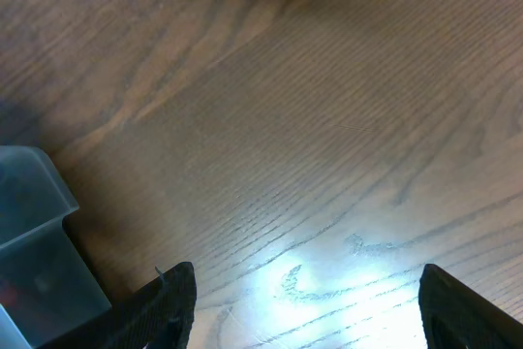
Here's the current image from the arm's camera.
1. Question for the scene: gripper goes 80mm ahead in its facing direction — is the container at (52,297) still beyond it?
Yes.
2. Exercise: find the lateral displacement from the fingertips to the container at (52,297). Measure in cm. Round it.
20cm left.
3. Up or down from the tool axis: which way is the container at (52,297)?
Down.
